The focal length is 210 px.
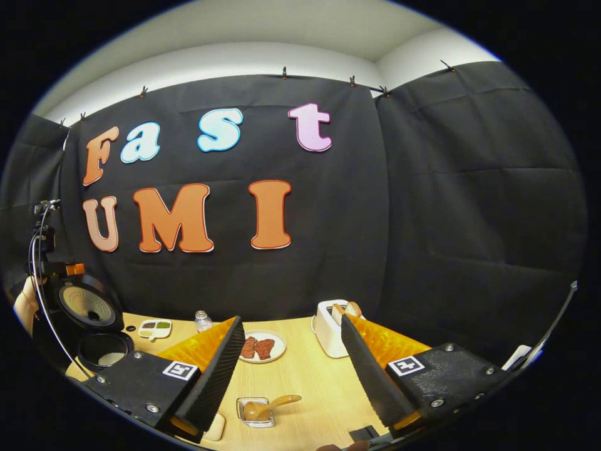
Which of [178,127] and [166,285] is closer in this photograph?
[178,127]

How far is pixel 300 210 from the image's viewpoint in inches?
32.20

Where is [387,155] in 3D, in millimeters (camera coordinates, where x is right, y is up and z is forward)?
(429, 389, 854)

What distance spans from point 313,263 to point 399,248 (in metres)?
0.403

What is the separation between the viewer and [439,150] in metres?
0.600

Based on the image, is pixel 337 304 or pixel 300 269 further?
pixel 300 269

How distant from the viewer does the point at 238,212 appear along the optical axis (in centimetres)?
77.0

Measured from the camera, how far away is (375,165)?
0.866m

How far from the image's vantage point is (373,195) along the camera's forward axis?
878mm

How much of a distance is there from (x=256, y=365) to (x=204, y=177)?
82.0cm

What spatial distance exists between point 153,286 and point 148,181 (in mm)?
552

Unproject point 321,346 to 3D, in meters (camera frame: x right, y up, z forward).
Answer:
(0.085, -0.500, 0.607)

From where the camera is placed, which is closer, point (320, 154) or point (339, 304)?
point (339, 304)

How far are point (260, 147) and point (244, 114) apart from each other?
19.9cm

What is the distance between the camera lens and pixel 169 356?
66mm

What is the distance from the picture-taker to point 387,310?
2.803ft

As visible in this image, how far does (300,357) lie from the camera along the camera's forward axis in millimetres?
542

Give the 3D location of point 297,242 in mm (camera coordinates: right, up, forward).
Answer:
(-14, -79, 833)

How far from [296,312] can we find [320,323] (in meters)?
0.295

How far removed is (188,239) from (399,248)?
3.027 ft

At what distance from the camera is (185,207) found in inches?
28.13
